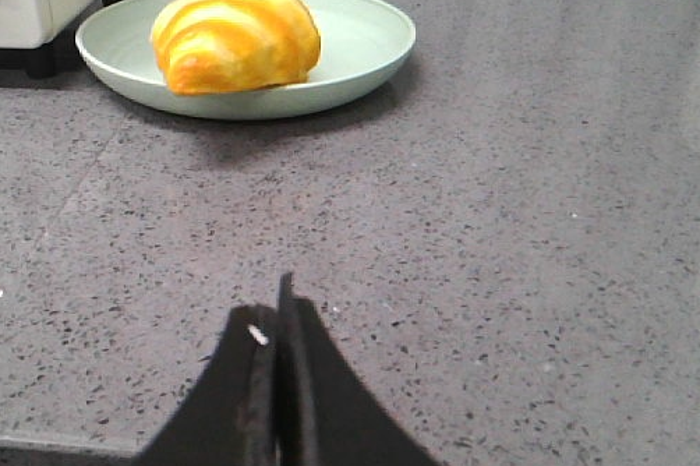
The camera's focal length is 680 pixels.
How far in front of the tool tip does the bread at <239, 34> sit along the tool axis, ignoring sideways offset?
Something like 20.3 centimetres.

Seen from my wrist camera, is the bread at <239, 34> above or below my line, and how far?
Nudge it 2.1 centimetres up.

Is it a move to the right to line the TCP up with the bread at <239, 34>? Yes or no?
No.

